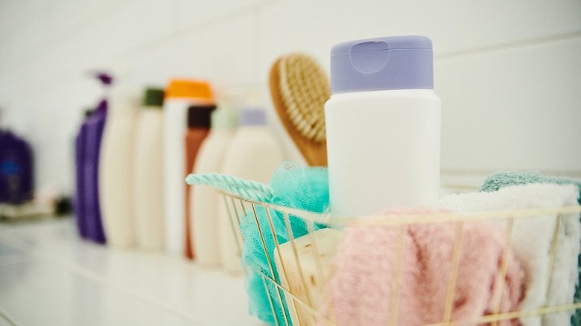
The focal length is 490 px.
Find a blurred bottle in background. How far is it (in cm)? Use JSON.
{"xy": [176, 155], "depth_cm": 58.0}
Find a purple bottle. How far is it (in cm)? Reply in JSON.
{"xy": [89, 172], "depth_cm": 68.1}
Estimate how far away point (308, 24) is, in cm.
52.4
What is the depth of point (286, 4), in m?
0.55
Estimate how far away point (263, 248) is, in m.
0.34
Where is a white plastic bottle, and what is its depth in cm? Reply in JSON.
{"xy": [383, 125], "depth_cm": 32.3}
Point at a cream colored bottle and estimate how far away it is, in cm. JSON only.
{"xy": [247, 165], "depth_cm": 49.0}
